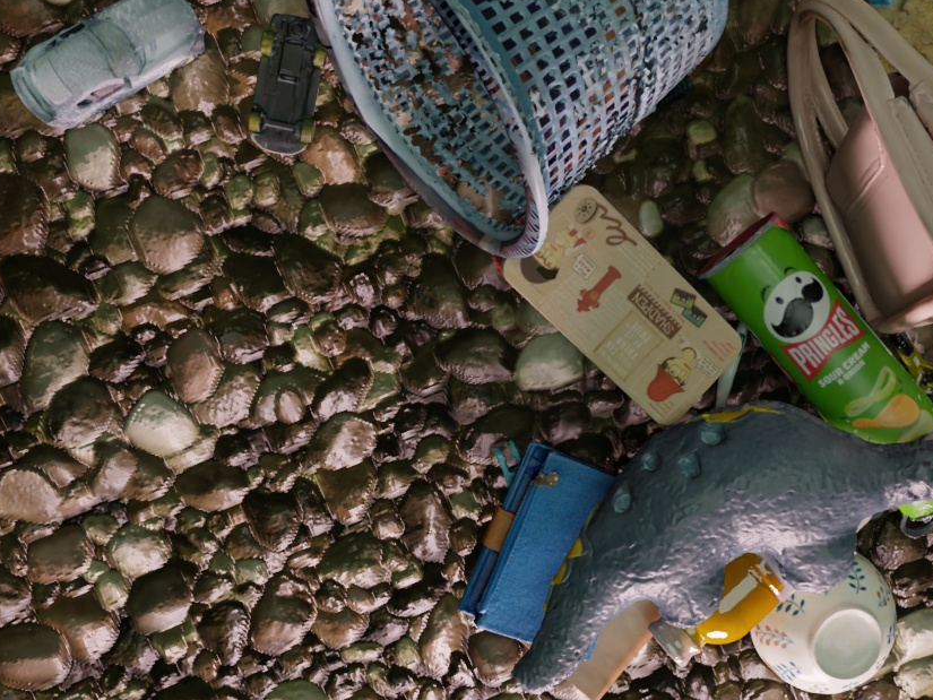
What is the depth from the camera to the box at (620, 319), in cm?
72.6
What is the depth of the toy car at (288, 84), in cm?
68.9
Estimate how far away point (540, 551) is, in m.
0.718
